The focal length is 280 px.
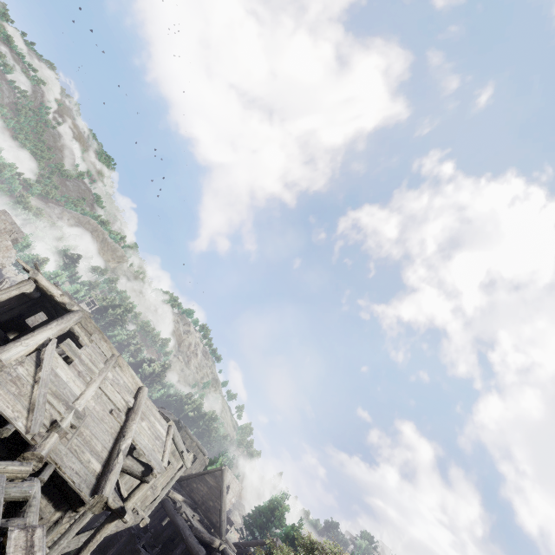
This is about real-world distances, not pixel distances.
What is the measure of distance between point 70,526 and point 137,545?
25.2 feet

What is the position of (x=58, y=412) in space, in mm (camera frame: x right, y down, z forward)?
(-6510, 4009, 8250)

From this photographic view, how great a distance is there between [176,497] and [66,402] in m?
16.0

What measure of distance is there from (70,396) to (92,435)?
1456 millimetres

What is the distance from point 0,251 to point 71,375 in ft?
118

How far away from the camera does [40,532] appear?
335 cm

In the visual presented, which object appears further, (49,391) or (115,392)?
(115,392)

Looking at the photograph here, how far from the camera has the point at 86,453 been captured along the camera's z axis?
27.5 feet

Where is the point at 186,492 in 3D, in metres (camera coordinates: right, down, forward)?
(-7.36, 17.27, 22.33)

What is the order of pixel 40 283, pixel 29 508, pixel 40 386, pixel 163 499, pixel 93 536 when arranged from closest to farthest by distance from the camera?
pixel 29 508 < pixel 40 386 < pixel 93 536 < pixel 40 283 < pixel 163 499

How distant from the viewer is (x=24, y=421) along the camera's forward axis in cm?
718

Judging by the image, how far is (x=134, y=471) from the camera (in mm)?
10836

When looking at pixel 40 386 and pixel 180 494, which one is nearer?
pixel 40 386

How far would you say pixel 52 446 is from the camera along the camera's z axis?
734 centimetres

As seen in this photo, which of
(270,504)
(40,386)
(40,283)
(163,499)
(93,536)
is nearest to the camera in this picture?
(40,386)

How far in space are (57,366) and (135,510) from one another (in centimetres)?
873

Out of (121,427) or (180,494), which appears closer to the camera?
(121,427)

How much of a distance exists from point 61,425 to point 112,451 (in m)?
2.31

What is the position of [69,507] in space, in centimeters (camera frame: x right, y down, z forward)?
(-585, 649, 782)

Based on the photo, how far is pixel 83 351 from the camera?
1111cm

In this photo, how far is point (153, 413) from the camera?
13.3m

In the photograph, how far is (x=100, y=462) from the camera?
8664 millimetres

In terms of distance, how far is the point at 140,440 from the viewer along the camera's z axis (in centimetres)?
1119
